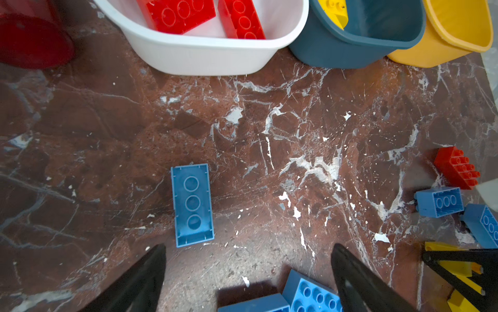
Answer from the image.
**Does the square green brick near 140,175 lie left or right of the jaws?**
I can't spot any square green brick.

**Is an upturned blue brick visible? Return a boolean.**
True

